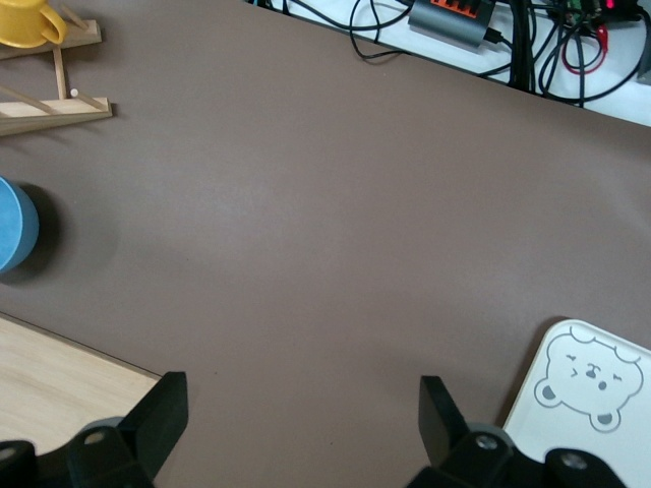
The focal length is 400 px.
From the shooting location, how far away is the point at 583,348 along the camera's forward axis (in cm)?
46.5

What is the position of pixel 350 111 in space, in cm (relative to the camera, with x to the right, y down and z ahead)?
(2.7, -17.2, 49.3)

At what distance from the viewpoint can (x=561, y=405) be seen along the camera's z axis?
1.525 feet

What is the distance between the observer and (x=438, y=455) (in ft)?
0.399

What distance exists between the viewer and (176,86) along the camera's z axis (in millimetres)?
507

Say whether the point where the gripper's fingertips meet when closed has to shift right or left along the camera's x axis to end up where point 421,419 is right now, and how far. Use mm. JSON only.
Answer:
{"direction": "right", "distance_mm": 45}

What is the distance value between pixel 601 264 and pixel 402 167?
0.877 ft

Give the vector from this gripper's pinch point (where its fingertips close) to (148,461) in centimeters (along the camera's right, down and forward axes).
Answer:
(-4.4, 0.2, -4.6)

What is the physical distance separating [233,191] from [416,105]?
0.831 ft

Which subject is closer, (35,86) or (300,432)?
(300,432)

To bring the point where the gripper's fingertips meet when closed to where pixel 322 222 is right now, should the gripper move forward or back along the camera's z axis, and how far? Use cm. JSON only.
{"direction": "forward", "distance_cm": 32.7}

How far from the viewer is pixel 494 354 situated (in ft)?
1.562

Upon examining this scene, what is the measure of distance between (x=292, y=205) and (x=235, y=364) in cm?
21.1

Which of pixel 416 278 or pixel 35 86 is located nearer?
pixel 416 278

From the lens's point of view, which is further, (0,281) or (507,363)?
(0,281)

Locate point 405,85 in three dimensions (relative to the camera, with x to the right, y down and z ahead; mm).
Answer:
(96, -203, 490)

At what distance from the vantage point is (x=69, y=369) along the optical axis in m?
0.492

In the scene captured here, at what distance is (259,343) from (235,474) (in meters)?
0.167

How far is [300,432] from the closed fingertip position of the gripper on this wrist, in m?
0.363

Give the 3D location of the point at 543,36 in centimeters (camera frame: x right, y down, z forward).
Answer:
(26.8, -26.5, 48.7)

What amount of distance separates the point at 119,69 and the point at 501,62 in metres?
0.494

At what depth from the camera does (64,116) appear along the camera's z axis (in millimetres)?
492

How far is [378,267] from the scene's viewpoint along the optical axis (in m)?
0.487

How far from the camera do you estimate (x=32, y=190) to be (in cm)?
51.4

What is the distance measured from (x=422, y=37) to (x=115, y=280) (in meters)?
0.502
